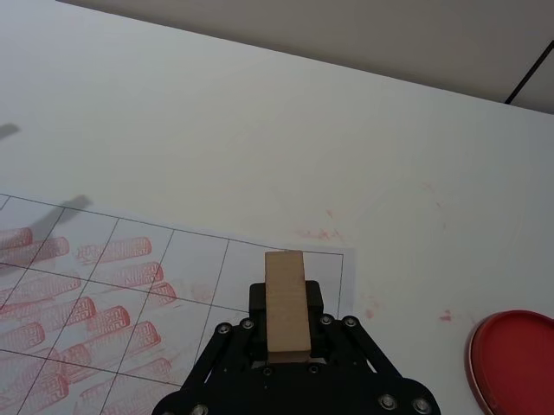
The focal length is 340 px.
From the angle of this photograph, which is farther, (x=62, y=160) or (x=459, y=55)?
(x=459, y=55)

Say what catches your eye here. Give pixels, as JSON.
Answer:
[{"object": "stamp", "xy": [286, 303]}]

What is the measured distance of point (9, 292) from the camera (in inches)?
6.83

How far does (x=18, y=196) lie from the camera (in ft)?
0.657

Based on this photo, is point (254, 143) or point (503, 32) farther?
point (503, 32)

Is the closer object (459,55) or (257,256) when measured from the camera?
(257,256)

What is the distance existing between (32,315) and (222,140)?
144mm

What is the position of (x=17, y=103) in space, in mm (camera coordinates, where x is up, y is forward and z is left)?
(77, 248, 192)

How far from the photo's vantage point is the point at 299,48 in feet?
1.089

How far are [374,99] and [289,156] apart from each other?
9.4 centimetres

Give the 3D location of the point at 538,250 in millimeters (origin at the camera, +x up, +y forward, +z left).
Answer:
(-27, 214, -166)

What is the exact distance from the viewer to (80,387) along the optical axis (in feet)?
0.520

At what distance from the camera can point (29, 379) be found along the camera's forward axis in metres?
0.159

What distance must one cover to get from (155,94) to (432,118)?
0.698 feet

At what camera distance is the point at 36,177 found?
210 mm

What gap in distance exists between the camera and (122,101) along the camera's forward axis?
0.813 ft

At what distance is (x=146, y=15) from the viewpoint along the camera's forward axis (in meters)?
0.338

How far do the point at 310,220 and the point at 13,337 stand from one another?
0.544 feet
